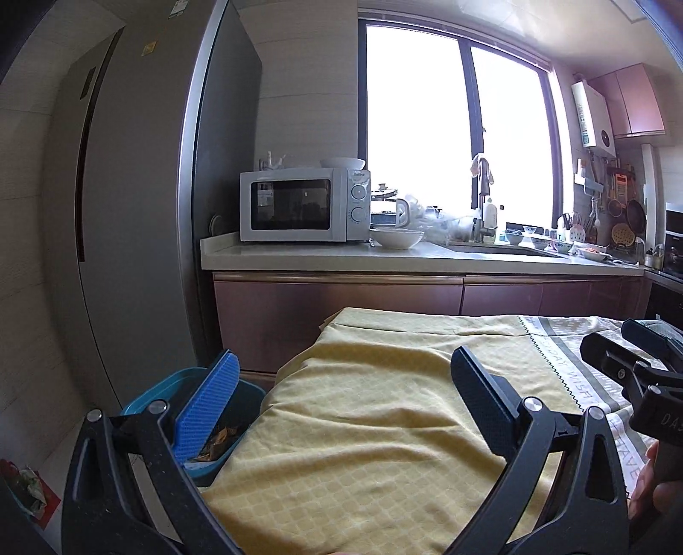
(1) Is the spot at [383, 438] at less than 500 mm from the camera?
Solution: yes
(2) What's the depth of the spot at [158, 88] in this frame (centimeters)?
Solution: ~45.4 cm
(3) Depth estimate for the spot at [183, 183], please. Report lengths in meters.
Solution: ~0.556 m
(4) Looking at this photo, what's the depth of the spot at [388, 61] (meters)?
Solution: ~1.109 m
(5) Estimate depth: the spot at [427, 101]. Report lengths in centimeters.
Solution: ~117.5 cm
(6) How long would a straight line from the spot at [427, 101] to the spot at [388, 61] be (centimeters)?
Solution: ~33.7 cm
